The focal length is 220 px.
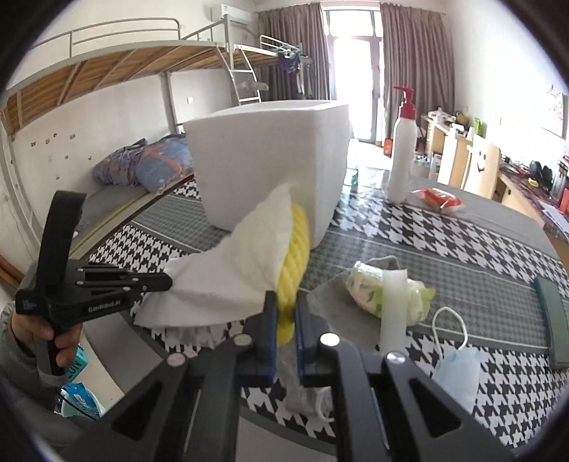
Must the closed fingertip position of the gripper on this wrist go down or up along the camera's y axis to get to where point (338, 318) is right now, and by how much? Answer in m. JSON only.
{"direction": "down", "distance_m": 0.032}

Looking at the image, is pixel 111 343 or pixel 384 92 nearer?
pixel 111 343

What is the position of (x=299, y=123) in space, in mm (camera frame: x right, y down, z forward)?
(12, -102, 168)

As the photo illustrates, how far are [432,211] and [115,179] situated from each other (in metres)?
2.057

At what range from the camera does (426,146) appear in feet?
7.083

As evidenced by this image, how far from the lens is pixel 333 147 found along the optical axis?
226 mm

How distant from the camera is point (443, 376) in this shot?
11.3 centimetres

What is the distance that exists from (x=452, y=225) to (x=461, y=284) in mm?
133

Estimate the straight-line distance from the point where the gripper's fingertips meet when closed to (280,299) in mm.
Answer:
19

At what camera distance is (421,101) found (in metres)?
2.372

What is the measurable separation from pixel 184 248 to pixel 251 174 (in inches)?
5.70

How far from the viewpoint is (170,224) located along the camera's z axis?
0.335 meters

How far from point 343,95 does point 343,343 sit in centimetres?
400.4

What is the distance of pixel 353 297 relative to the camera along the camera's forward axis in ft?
0.602

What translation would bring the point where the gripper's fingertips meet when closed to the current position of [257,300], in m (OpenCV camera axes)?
(-0.021, 0.005, 0.021)

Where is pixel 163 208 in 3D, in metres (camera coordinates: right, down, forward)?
(-0.243, -0.069, 0.386)

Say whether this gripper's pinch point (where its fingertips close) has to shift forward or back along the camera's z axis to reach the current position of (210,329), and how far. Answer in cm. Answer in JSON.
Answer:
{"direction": "forward", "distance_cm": 5.5}

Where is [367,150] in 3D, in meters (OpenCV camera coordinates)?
(1.297, -1.449, 3.041)

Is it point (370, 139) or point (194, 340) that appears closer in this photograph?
point (194, 340)

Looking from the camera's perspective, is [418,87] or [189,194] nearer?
[189,194]

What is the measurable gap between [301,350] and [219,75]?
3.596 m

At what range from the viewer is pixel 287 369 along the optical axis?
146 millimetres

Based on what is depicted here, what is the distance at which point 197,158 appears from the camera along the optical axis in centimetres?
24.0

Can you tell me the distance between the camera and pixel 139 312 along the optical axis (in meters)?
0.193

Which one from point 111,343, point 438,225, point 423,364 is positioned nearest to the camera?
point 423,364

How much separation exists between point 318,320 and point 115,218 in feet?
4.628

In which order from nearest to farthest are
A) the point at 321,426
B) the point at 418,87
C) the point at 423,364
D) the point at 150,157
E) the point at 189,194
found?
the point at 321,426, the point at 423,364, the point at 189,194, the point at 150,157, the point at 418,87
